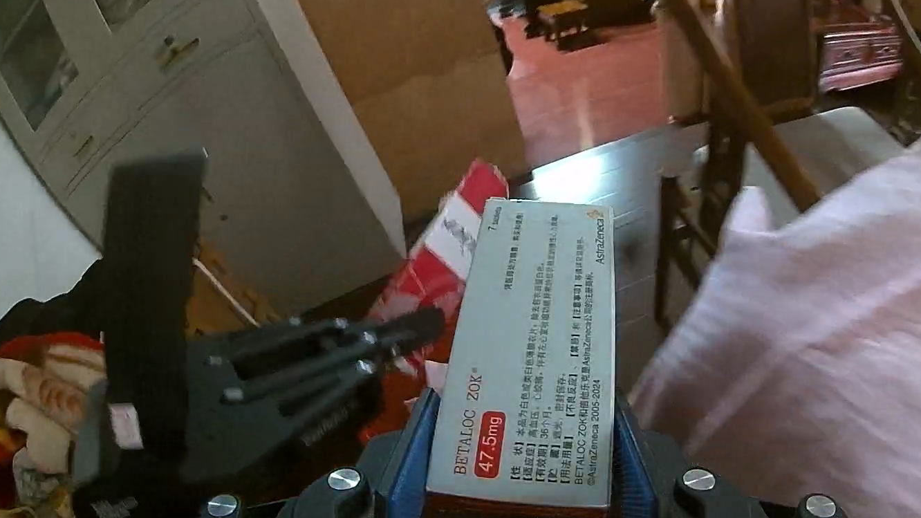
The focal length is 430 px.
The white medicine box measures 45 mm across.
The pink cloth is at a depth of 123 mm.
The wooden chair has a depth from the camera of 416 mm.
